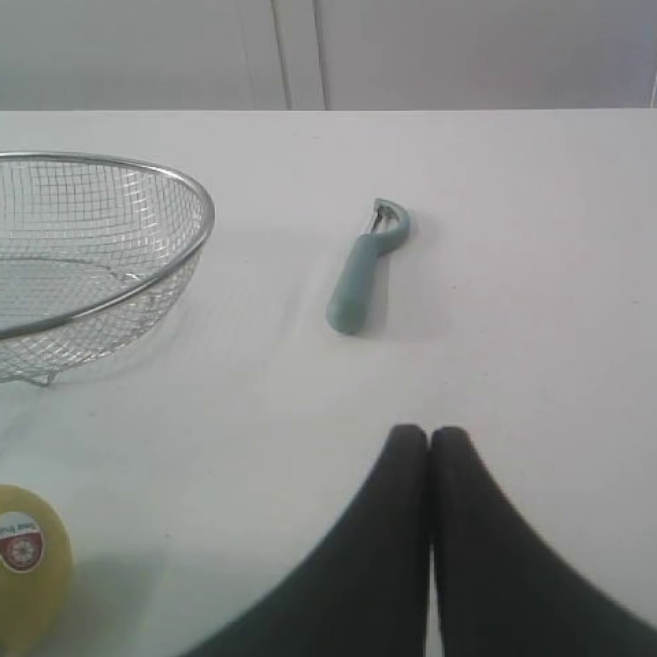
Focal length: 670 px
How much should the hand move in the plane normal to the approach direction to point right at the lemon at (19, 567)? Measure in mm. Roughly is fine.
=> In the gripper's frame, pointing the fingers straight at the lemon at (19, 567) calls for a shift of 140 millimetres to the left and 97 millimetres down.
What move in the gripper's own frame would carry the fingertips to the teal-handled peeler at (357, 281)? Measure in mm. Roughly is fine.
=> It's 39 millimetres to the left, 67 millimetres down and 310 millimetres forward.
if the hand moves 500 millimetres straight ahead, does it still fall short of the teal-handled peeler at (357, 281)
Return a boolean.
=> false
